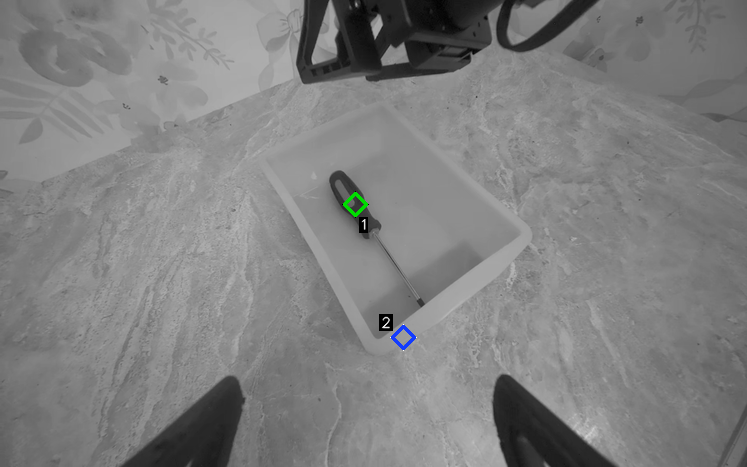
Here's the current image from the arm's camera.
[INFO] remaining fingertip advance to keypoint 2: 8.3 cm
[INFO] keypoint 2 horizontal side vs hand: right
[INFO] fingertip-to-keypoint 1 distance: 23.6 cm
